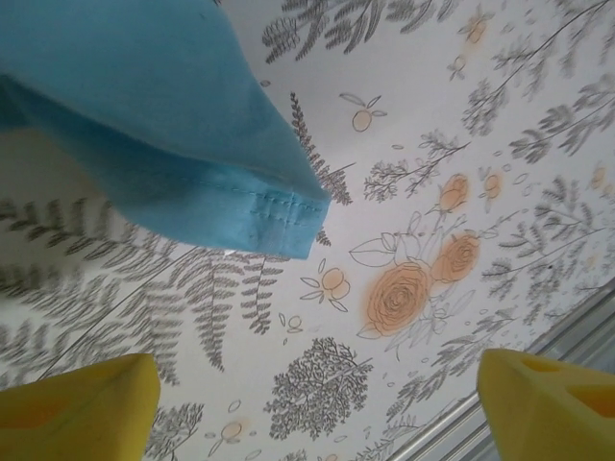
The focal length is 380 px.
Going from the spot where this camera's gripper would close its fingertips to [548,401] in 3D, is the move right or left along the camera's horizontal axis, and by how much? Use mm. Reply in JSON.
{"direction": "right", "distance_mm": 41}

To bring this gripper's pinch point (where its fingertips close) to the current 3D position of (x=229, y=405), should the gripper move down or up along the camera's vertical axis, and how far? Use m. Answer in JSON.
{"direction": "down", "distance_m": 0.041}

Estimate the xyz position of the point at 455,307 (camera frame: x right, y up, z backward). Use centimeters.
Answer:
(8.1, -4.3, -21.1)

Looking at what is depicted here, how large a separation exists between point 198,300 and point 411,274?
10.3 centimetres

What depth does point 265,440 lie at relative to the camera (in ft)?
0.582

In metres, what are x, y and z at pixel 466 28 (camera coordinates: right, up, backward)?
(0.063, 0.082, -0.151)

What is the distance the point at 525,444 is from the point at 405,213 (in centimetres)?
10.8

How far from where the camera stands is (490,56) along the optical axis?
16.1 cm

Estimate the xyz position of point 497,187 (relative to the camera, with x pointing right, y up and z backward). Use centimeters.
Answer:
(9.6, 2.2, -19.2)

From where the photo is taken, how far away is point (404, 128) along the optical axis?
0.153 metres

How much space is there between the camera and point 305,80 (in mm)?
127

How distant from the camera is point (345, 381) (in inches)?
7.43

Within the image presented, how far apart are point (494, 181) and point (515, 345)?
0.440ft

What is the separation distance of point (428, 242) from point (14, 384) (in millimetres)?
170

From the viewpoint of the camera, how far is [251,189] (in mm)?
124

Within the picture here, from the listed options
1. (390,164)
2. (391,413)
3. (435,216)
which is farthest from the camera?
(391,413)

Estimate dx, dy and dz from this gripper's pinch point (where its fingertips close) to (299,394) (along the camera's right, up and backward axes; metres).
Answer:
(-0.007, -0.043, -0.083)

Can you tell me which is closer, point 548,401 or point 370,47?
point 548,401

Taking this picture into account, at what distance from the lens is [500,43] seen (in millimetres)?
161

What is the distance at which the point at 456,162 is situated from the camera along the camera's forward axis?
6.81 inches

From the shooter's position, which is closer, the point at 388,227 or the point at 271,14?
the point at 271,14

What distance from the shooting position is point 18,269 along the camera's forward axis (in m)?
0.108

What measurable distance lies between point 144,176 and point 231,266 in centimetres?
4.6

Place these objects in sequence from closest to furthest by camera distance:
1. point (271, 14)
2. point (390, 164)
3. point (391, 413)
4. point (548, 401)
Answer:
1. point (548, 401)
2. point (271, 14)
3. point (390, 164)
4. point (391, 413)

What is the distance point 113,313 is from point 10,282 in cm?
3.0

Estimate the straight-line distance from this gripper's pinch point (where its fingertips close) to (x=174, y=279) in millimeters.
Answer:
64

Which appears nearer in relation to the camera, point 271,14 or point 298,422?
point 271,14
